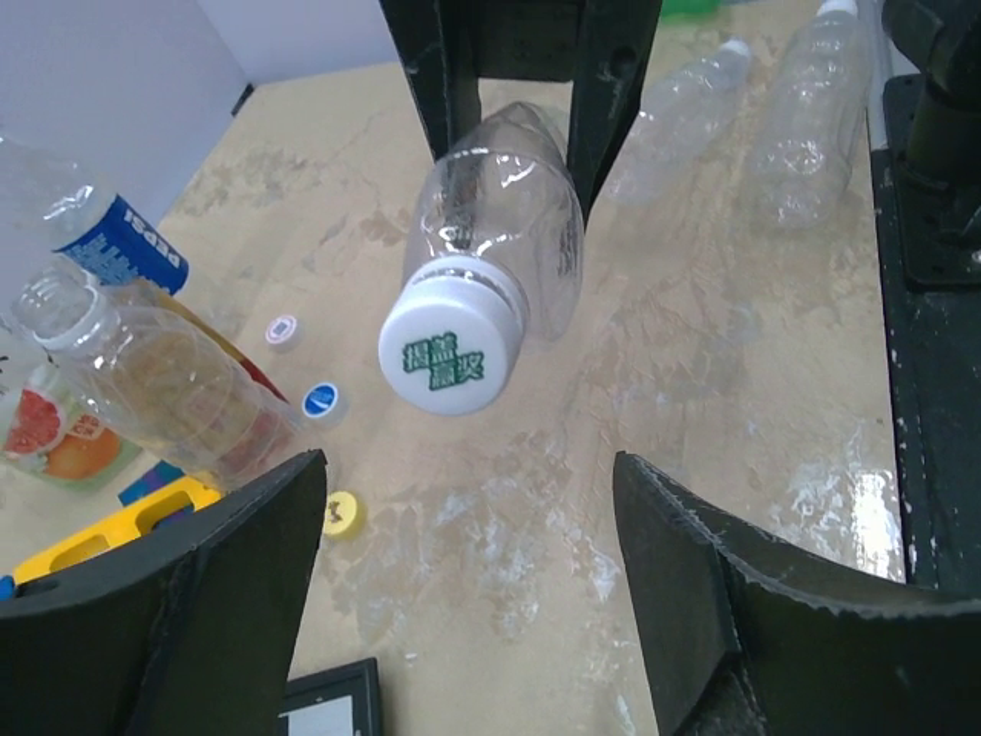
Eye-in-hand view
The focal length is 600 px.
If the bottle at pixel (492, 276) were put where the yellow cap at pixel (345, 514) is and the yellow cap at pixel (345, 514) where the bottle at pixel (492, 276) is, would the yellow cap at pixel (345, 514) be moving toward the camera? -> Yes.
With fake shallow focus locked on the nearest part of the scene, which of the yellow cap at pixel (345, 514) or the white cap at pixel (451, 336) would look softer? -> The yellow cap.
